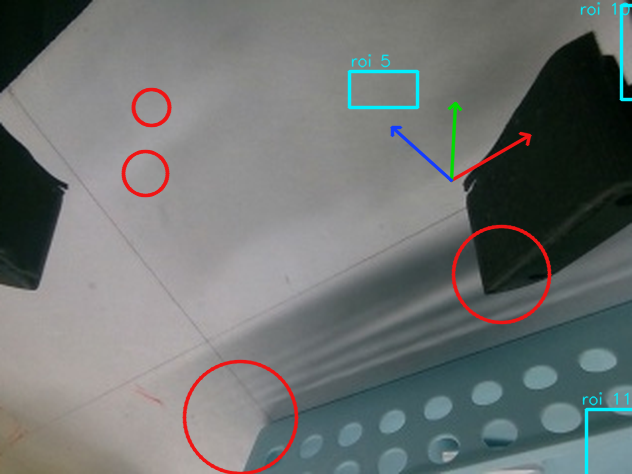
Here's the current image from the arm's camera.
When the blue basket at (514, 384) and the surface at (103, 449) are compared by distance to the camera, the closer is the blue basket at (514, 384).
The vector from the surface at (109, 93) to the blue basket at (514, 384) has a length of 14.9 cm.
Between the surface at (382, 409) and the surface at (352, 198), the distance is 7.2 cm.
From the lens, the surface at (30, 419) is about 19.4 cm away.
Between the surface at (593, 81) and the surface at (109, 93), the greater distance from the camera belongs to the surface at (109, 93).
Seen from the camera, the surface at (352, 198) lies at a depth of 13.3 cm.
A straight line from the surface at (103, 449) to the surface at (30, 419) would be 3.8 cm long.
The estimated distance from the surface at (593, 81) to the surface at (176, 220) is 12.0 cm.
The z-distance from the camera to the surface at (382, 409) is 14.5 cm.
